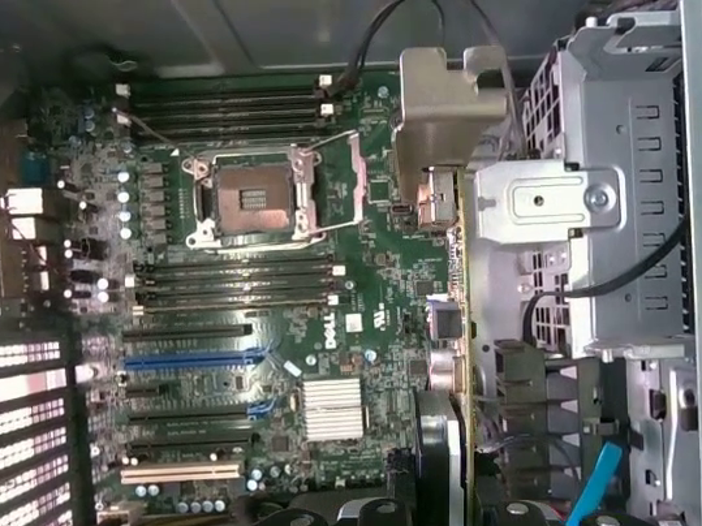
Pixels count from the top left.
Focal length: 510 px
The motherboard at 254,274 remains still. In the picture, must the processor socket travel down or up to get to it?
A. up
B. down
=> B. down
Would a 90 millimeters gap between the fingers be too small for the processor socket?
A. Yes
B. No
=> B. No
